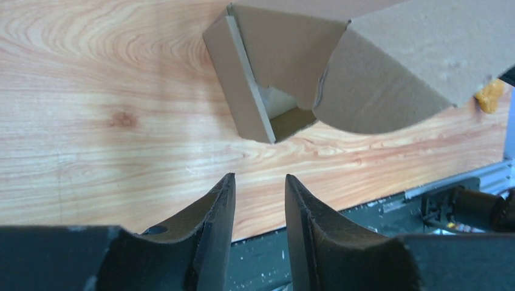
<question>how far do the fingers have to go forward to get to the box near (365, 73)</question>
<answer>about 0.6 centimetres</answer>
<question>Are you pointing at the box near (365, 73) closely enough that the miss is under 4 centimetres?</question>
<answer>no</answer>
